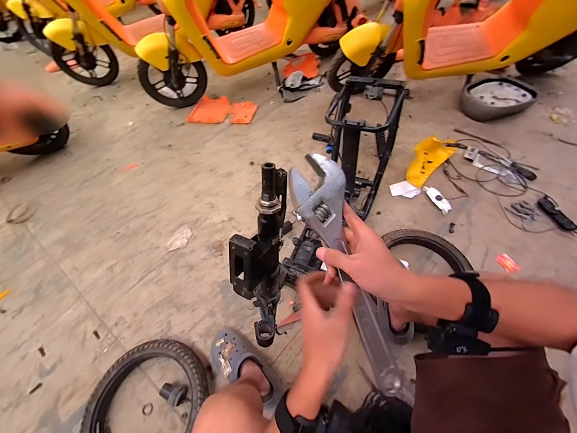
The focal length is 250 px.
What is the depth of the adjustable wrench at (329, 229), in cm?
35.6
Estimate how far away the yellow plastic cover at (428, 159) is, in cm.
116.8
